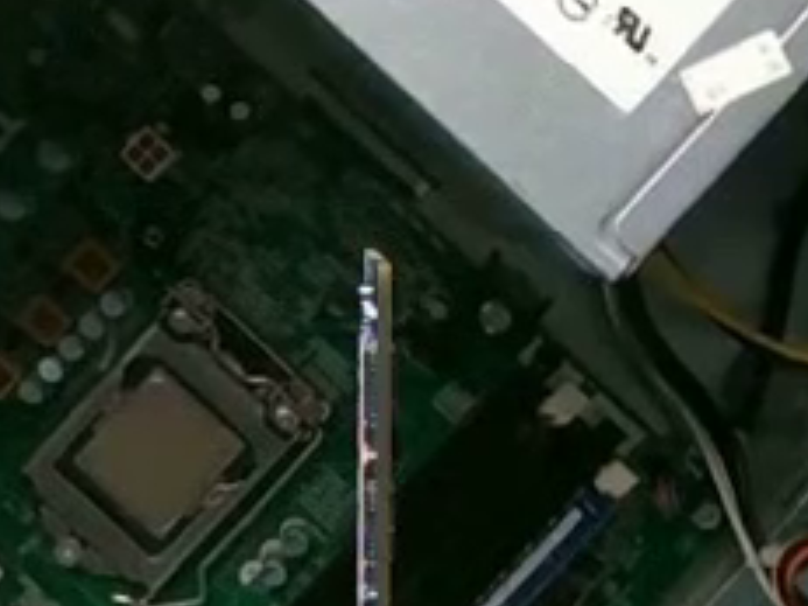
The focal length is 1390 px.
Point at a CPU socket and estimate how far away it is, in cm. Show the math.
Location: (180, 439)
Endpoints: (87, 549), (260, 347)
Span in pixels = sqrt((260 - 87)^2 + (549 - 347)^2) = 266 px
Actual span ≈ 6.6 cm
Depth = focal length * actual span / span in pixels = 1390 * 6.6 / 266 = 34.5 cm
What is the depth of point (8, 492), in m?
0.350
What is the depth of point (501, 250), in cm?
35.5
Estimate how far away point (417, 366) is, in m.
0.347
